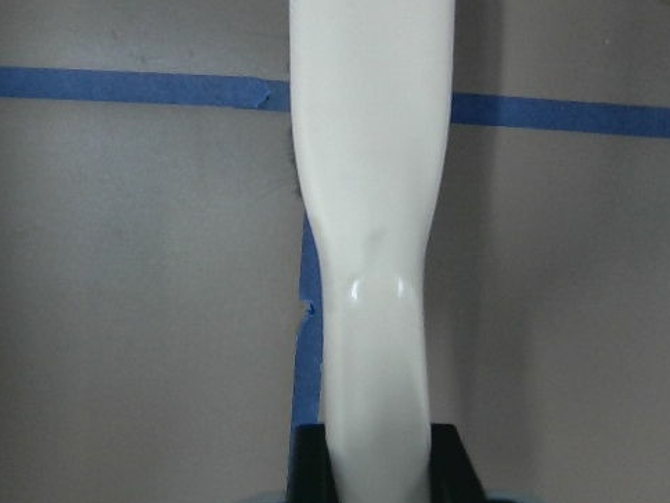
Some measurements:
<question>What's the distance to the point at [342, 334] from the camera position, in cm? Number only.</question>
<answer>14.3</answer>
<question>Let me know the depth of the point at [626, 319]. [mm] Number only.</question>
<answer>232</answer>
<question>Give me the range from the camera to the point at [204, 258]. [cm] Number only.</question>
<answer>22.6</answer>
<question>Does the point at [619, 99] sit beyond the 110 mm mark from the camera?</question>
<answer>Yes.</answer>
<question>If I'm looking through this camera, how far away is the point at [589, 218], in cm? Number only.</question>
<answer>22.3</answer>
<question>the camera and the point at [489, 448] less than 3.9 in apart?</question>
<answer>No.</answer>
